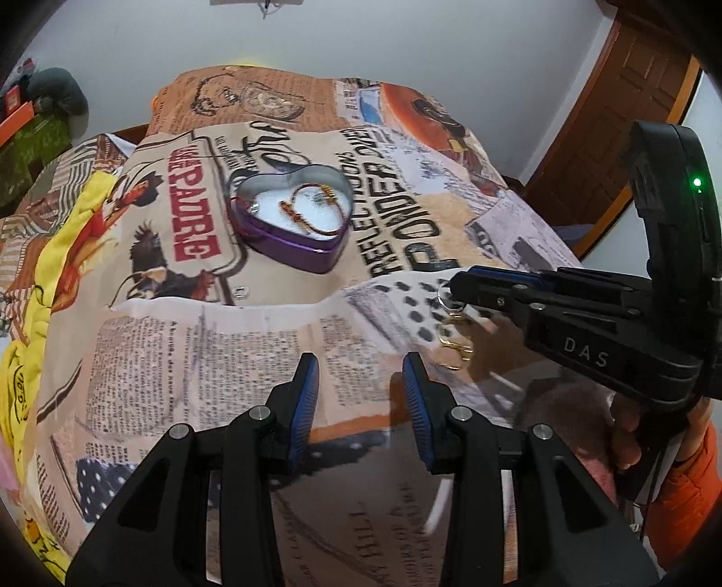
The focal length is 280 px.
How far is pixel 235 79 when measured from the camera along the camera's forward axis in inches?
15.72

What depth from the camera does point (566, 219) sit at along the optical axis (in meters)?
1.52

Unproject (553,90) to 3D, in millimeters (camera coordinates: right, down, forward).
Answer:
(1341, -1409, 1196)

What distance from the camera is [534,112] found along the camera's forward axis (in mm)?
1368

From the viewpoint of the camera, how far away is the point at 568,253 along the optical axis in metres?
0.34

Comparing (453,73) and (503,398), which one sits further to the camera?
(453,73)

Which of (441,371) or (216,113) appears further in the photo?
(216,113)

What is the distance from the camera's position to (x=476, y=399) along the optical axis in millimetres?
133

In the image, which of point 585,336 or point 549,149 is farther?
point 549,149

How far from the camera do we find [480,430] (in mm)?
68

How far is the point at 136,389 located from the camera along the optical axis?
0.11 metres

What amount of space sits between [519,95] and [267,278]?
6.511ft

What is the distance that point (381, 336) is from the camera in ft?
0.50

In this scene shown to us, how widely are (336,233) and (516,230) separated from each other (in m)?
0.27

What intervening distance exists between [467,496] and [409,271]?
15.6cm

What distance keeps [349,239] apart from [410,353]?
14.4 centimetres

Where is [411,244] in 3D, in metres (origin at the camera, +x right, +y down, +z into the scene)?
(0.038, -0.036, 0.209)

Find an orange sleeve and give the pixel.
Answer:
[690, 487]
